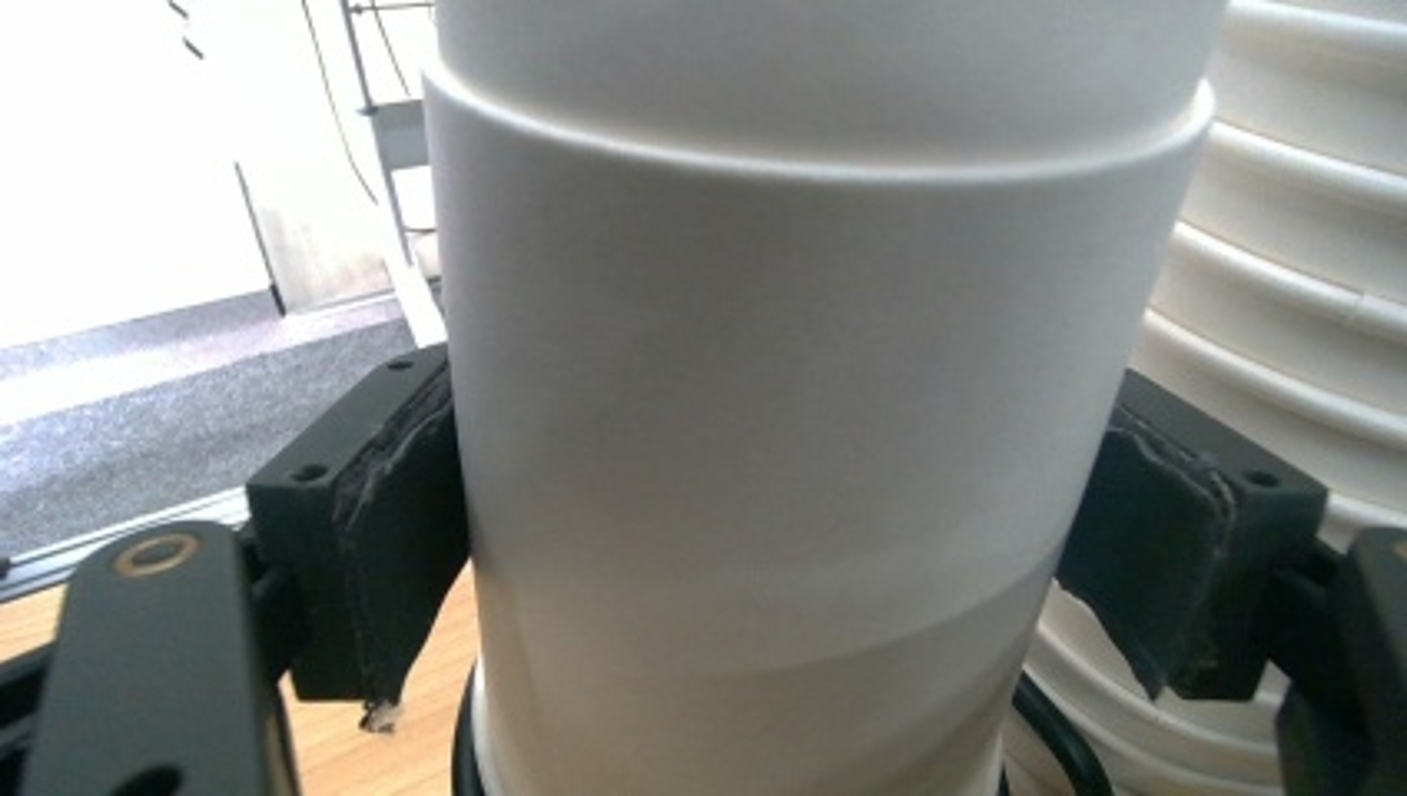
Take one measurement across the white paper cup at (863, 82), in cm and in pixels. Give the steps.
Physical size ≈ 5.1 cm
Opposite edges: (472, 82), (1196, 82)
Apparent size = 1196 - 472 = 724 px
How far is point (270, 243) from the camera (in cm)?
180.2
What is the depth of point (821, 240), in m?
0.047
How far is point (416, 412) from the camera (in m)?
0.084
